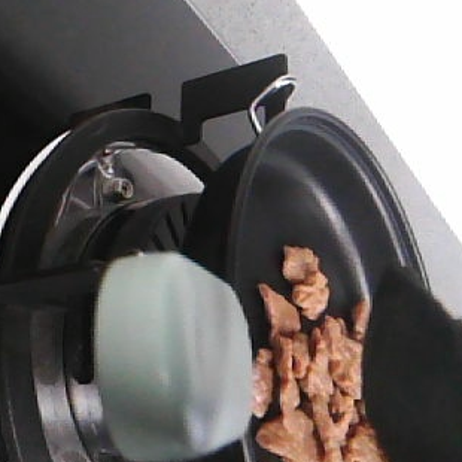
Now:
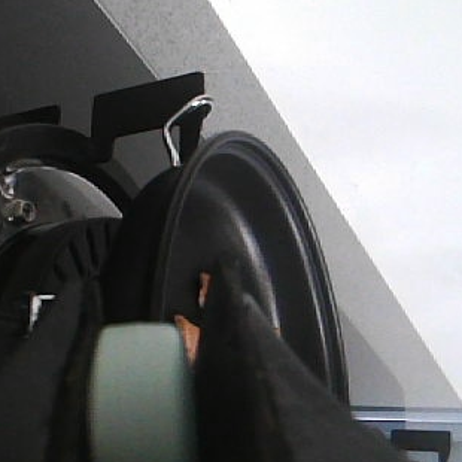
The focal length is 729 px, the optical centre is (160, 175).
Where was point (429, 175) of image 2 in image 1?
out of view
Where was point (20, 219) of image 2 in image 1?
[119, 196]
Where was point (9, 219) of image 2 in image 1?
[109, 197]
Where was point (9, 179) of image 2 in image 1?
[108, 160]
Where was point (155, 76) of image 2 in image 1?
[238, 62]
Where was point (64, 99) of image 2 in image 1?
[154, 87]
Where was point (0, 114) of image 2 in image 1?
[97, 101]
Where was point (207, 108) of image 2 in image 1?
[291, 87]
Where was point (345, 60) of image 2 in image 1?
[429, 43]
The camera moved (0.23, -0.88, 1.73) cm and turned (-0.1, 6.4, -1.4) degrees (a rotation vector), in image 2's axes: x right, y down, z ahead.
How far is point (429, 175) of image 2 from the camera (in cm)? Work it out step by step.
Match in image 1: out of view, so can't triangulate
Estimated depth ≈ 60.7 cm
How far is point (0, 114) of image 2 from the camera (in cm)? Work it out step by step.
Match in image 1: (97, 101)
Lens distortion: small
With the camera's turn undone = (97, 101) rotated by (0.1, -6.4, 1.4) degrees = (16, 96)
Parallax in y = 96 - 114 = -18 px
Pixels from centre = 96 - 175 = -79 px
Depth = (focal length · move down - pixels from centre · move ahead) / parallax = (729 · (-0.88) - (-79) · 1.73) / (-18) = (-641.52 - (-136.67)) / (-18) = -504.85 / (-18) = 28.0 cm
